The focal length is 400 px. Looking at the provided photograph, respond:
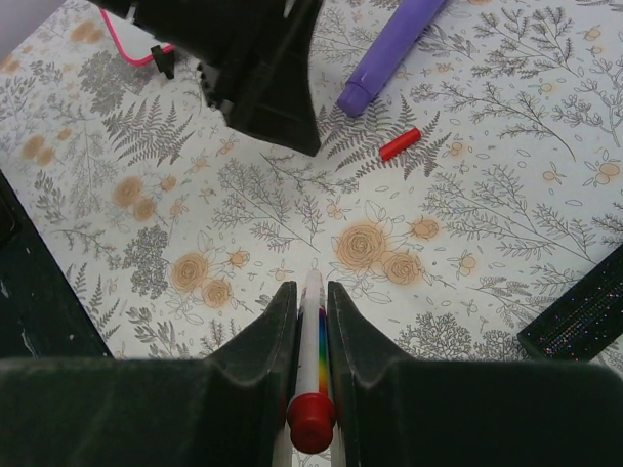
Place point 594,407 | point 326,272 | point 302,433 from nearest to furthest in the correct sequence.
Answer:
point 594,407 → point 302,433 → point 326,272

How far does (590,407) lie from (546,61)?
1.360ft

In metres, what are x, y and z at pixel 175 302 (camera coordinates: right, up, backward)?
(-0.130, -0.066, -0.386)

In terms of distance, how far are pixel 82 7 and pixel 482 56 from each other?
657 millimetres

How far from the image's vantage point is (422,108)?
15.06 inches

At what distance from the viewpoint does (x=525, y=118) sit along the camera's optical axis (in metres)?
0.344

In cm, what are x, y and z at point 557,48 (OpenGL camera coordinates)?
(22.4, 16.8, -36.1)

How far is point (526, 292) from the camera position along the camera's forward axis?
29.0 centimetres

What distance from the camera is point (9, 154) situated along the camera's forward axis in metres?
0.578

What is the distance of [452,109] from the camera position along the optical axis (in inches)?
14.63

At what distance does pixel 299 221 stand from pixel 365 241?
0.218 ft

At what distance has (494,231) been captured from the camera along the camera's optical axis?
0.315m

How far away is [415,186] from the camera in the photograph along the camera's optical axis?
352 mm

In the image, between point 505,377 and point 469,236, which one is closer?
point 505,377

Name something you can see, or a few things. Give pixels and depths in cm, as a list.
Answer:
- marker [312,322]: 12.1 cm

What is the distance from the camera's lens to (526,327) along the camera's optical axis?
0.923ft

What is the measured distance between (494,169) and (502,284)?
0.100 metres

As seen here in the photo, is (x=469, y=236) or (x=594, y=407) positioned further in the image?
(x=469, y=236)
